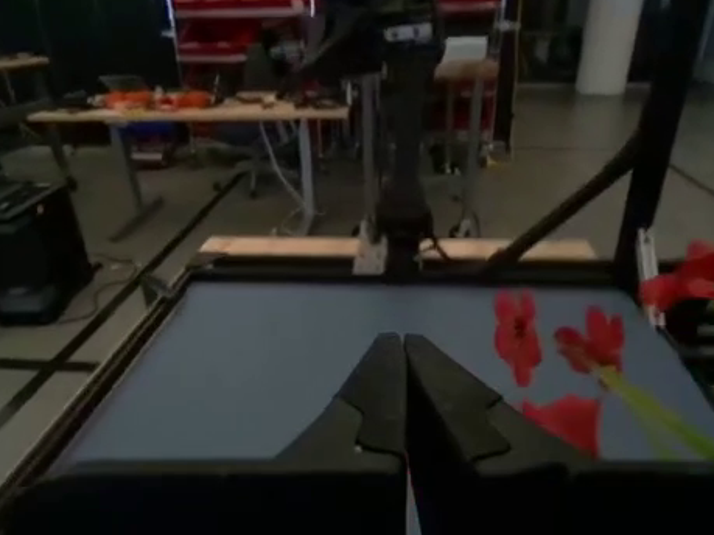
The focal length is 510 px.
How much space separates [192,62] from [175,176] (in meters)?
0.946

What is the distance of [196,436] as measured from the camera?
56.2 centimetres

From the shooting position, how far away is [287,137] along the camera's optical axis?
3497 millimetres

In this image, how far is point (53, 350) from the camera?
220.9 cm

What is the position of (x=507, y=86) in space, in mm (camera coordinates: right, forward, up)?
(1327, 4420, 1594)

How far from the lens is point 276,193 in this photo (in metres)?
3.869

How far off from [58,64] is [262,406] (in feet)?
15.109

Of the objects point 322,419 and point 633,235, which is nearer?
point 322,419

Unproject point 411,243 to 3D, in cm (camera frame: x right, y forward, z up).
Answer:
(9.1, 84.2, 4.0)

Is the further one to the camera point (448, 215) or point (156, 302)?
point (448, 215)

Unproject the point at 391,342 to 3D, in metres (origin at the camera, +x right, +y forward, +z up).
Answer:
(0.007, 0.101, -0.015)

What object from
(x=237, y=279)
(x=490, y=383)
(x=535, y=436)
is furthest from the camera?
(x=237, y=279)

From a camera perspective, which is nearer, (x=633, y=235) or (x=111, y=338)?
(x=633, y=235)

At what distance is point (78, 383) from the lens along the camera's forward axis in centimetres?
200.7

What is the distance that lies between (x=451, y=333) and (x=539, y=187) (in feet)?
11.354

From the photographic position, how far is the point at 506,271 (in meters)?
0.854

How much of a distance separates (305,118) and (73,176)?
264.7 cm

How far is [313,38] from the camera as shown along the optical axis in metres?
0.447

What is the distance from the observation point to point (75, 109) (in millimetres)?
3057

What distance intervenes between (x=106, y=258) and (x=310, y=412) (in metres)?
2.814

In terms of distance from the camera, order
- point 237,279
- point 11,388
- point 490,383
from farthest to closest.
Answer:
point 11,388, point 237,279, point 490,383

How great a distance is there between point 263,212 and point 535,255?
285.1cm

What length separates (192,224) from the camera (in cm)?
341.8
